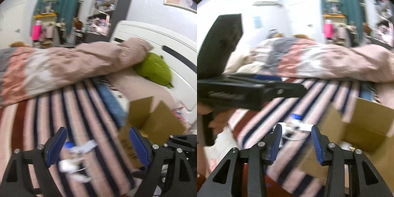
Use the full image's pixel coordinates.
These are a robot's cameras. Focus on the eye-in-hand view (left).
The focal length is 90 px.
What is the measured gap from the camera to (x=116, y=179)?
0.21 meters

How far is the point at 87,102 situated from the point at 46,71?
26.1 cm

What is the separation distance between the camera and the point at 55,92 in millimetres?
456

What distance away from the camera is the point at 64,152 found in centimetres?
25.1

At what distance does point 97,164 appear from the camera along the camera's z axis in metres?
0.24

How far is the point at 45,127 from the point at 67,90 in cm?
24.9

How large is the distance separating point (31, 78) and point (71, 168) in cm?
41.9

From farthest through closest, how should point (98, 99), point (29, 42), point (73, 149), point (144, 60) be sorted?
point (29, 42) > point (144, 60) > point (98, 99) > point (73, 149)

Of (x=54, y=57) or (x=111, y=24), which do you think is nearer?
(x=54, y=57)

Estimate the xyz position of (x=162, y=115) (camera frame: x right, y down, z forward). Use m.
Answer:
(0.231, 0.058, 0.273)

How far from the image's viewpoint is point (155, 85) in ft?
1.85

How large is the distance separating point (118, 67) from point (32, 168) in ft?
2.15

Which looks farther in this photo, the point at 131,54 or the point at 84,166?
the point at 131,54

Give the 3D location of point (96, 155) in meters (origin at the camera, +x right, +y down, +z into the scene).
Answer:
(-0.006, 0.187, 0.268)

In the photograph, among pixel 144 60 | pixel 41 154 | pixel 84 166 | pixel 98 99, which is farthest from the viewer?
pixel 144 60

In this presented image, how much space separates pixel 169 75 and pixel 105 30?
1.24 meters

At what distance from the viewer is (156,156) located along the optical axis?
0.192 ft

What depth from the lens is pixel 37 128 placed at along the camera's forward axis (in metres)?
0.28

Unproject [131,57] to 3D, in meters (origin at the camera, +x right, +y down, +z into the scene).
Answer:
(0.209, -0.261, 0.523)

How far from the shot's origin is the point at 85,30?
4.304 ft

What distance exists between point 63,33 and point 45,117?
249.7cm

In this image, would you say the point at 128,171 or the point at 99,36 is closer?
the point at 128,171

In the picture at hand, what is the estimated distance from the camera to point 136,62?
1.858 ft
